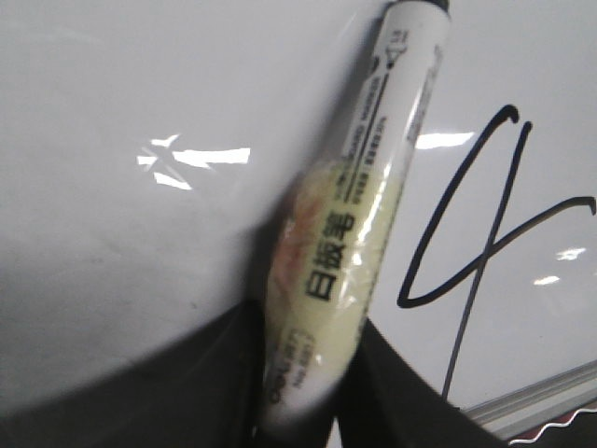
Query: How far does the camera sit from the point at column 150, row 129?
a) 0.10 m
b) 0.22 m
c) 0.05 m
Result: a
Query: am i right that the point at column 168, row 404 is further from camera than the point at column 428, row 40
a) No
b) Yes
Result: a
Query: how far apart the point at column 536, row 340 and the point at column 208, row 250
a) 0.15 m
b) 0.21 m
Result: a
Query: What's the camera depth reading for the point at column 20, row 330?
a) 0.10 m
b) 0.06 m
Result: a
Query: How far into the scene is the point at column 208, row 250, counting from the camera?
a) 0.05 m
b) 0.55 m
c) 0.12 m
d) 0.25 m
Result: c
